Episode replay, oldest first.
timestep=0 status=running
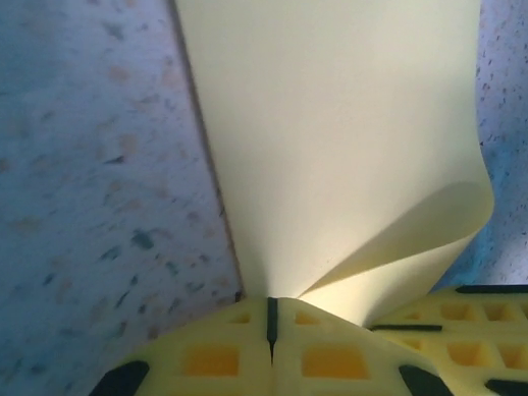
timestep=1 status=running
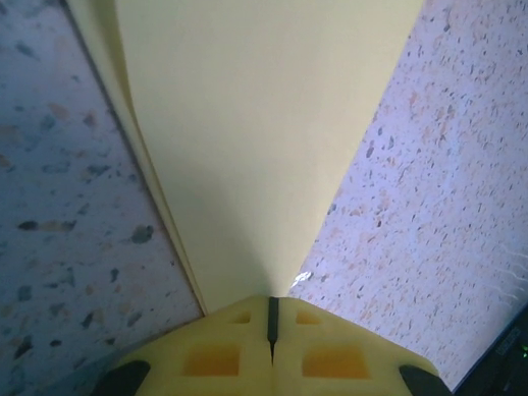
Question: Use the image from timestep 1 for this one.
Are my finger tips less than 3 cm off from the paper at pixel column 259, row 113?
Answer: no

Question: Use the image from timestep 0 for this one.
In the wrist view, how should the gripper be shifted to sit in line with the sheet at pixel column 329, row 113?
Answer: right: 1.3 cm, up: 4.3 cm

